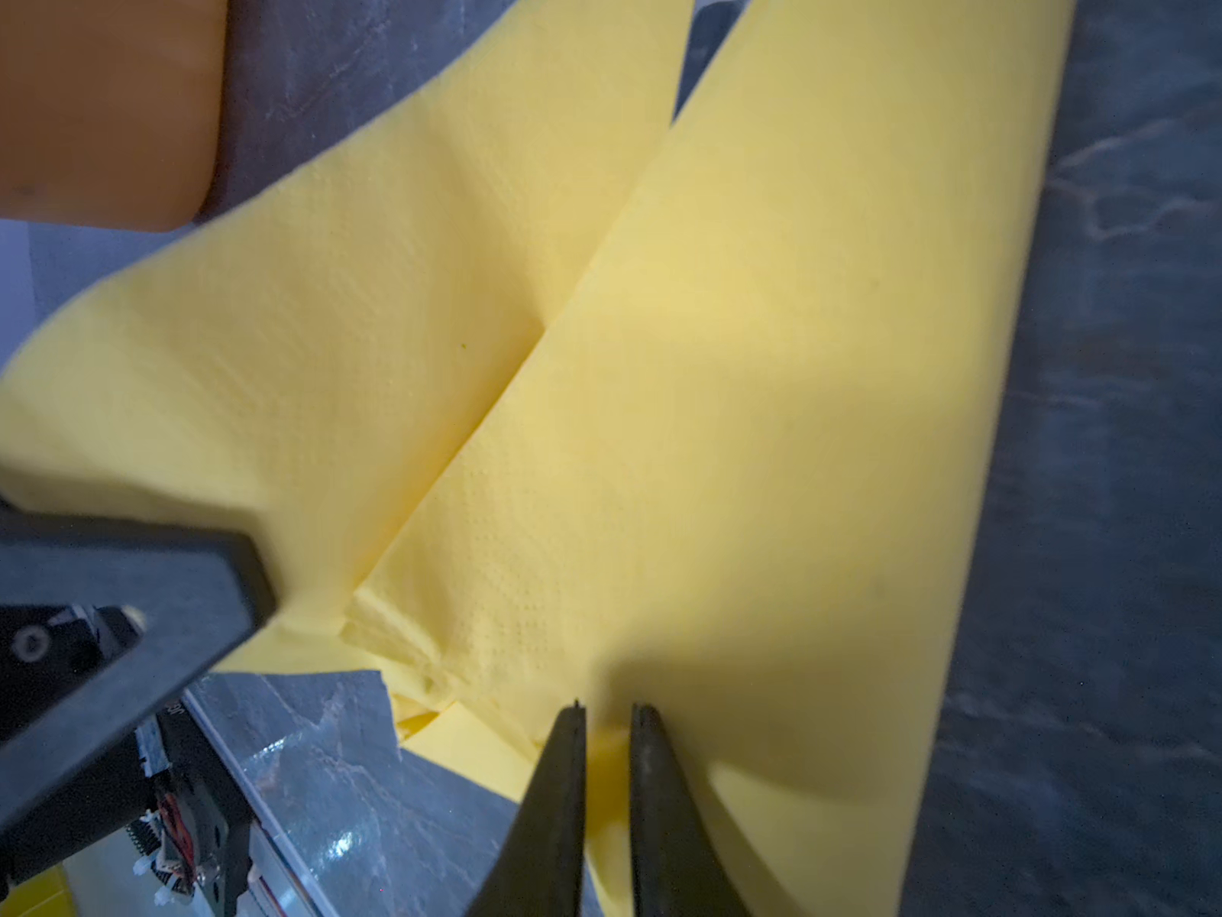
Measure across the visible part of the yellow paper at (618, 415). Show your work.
Actual size ≈ 14.4 cm
Edge pixels: (67, 312), (982, 484)
Size in pixels = sqrt((982 - 67)^2 + (484 - 312)^2) = 931 px
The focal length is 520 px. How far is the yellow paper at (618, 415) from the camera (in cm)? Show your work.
Distance from the camera = focal length * actual size / size in pixels = 520 * 14.4 / 931 = 8.0 cm
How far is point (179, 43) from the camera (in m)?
0.16
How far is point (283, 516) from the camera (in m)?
0.10
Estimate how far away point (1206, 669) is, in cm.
6.1
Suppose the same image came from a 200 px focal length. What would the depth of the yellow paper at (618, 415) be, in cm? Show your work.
Distance from the camera = focal length * actual size / size in pixels = 200 * 14.4 / 931 = 3.1 cm
